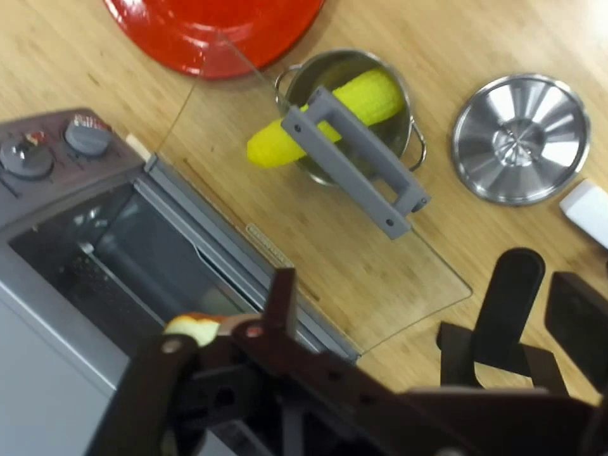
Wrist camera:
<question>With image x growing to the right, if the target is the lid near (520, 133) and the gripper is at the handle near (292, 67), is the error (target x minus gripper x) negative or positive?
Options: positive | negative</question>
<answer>positive</answer>
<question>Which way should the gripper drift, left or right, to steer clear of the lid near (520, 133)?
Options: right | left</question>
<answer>left</answer>
